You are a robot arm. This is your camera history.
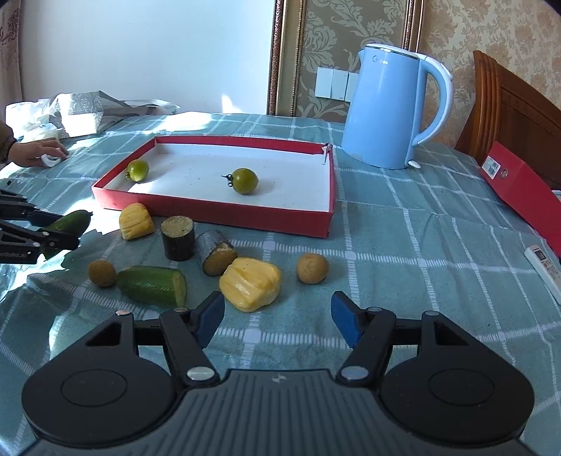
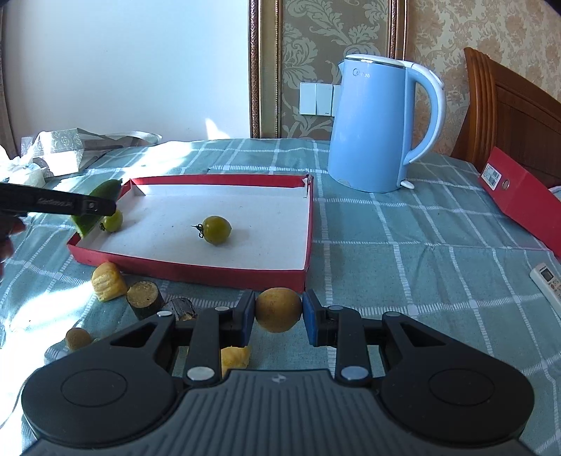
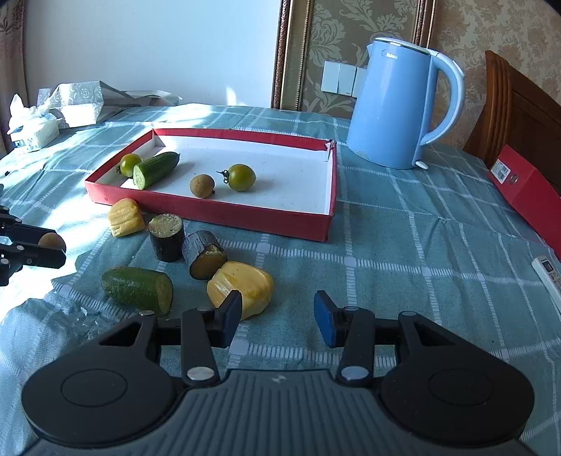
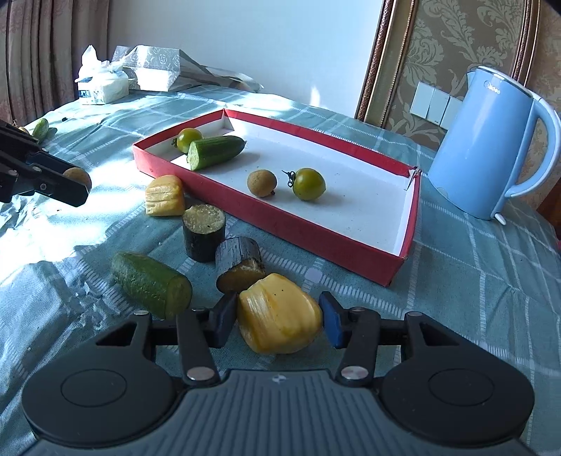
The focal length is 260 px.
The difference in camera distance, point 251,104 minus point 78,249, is 336 millimeters.
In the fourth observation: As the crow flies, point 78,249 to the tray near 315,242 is 212 millimeters.
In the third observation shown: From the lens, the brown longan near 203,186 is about 292 millimeters away.
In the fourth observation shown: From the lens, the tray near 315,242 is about 213 millimeters away.
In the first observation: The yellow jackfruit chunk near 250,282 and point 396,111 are 393 millimeters apart.
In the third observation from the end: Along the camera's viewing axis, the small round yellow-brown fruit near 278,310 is 123 millimeters out.
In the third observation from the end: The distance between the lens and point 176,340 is 83 millimeters.
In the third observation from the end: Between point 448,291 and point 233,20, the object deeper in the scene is point 233,20.
